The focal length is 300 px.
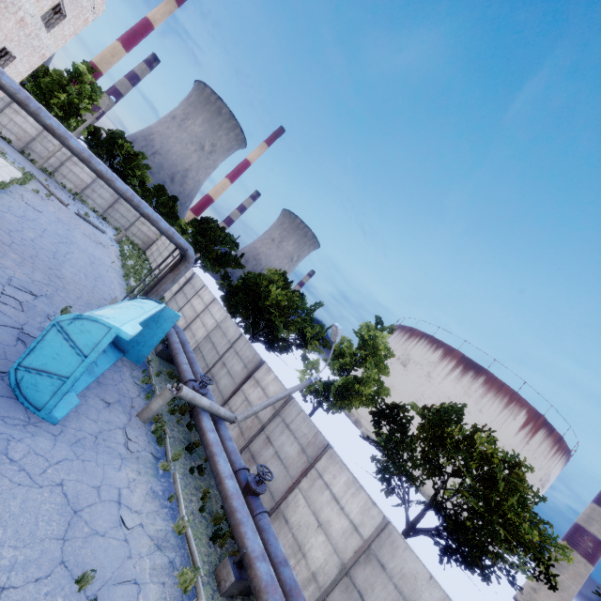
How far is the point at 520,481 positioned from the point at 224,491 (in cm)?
1029

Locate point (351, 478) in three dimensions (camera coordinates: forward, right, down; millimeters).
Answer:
(10055, 1712, 5954)

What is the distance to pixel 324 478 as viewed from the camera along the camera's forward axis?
10.5 meters

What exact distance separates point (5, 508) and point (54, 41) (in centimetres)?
2487

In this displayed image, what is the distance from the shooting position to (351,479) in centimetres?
1004

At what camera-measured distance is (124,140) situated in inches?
1505

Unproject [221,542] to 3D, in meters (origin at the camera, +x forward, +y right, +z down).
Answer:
(8.52, -2.25, 6.85)

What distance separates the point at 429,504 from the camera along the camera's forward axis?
13.1 m

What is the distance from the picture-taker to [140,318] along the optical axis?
9.34 meters

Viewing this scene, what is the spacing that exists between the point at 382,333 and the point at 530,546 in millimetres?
11344

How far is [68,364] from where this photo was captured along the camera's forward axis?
7434mm

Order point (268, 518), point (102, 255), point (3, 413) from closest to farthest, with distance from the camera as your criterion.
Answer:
1. point (3, 413)
2. point (268, 518)
3. point (102, 255)

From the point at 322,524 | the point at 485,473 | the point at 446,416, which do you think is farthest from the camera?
the point at 446,416

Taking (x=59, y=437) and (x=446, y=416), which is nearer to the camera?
(x=59, y=437)

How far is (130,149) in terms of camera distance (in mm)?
39000

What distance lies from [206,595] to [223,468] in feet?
9.69

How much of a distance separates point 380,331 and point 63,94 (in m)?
38.8

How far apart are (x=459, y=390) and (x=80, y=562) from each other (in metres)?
77.4

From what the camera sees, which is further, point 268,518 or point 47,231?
point 47,231

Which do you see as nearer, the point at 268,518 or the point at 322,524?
the point at 268,518

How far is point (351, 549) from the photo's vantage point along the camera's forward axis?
8.91 meters

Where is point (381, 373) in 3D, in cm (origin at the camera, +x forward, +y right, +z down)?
(1936, 523, 469)

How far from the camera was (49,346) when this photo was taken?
23.9ft
